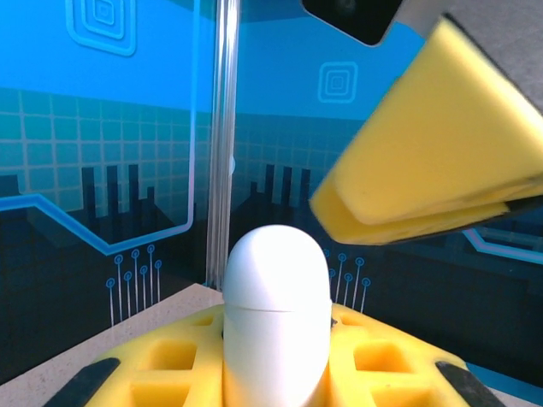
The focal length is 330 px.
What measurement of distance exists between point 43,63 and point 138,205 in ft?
0.877

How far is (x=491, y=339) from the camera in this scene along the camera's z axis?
1.867 feet

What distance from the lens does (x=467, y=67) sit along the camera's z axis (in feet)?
0.192

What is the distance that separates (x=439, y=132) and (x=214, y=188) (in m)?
0.740

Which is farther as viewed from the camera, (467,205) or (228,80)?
(228,80)

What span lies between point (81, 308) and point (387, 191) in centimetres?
61.7

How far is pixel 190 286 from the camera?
2.561 feet

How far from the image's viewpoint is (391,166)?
2.67 inches

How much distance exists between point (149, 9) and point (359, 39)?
1.849 feet

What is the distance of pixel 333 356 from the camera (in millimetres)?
62

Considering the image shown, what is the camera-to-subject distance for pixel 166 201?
0.677 metres

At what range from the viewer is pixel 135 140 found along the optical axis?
59.2 cm

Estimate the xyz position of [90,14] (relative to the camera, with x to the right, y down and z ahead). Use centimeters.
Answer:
(-27.0, -28.0, 48.8)

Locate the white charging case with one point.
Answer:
[275,292]

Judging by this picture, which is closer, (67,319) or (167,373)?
(167,373)

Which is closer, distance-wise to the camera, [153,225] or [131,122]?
[131,122]

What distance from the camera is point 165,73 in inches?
24.52

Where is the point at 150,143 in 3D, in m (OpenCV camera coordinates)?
(-0.226, -0.113, 0.622)
